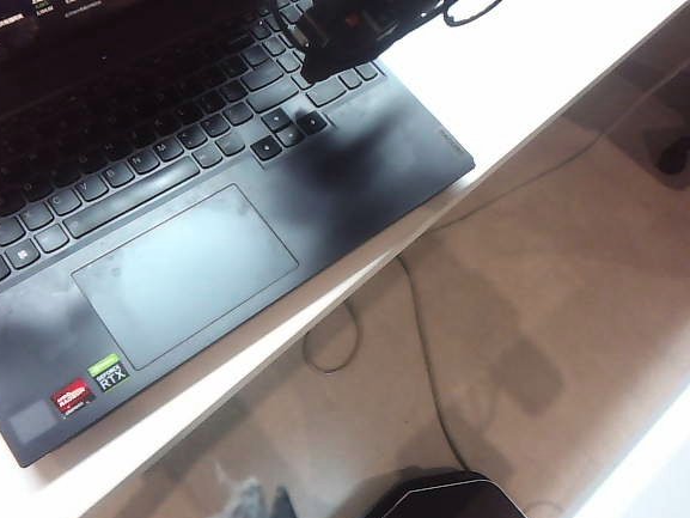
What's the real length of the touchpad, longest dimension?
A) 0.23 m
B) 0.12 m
B
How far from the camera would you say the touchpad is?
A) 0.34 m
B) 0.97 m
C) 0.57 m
A
